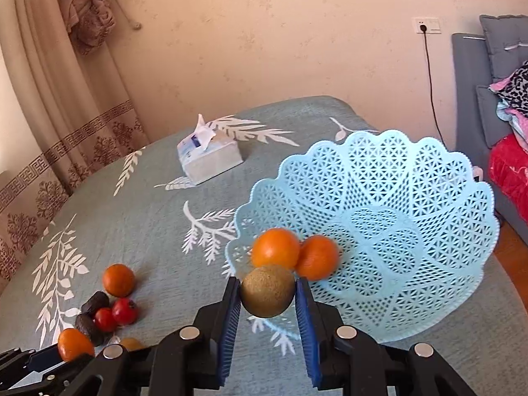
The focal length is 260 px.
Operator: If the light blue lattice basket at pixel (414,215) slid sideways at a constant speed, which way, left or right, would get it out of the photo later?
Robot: left
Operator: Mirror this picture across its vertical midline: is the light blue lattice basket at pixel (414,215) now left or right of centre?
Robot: left
